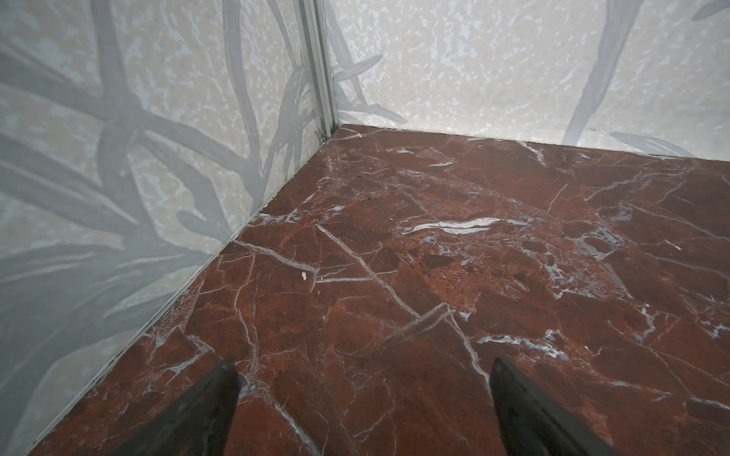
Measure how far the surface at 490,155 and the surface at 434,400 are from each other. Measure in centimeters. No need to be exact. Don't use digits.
twenty-nine centimetres
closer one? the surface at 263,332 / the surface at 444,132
the surface at 263,332
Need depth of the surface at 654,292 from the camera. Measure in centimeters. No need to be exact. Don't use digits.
twenty centimetres
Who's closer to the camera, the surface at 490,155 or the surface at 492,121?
the surface at 490,155
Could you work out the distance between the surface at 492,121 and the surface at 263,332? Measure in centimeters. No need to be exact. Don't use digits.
forty-one centimetres
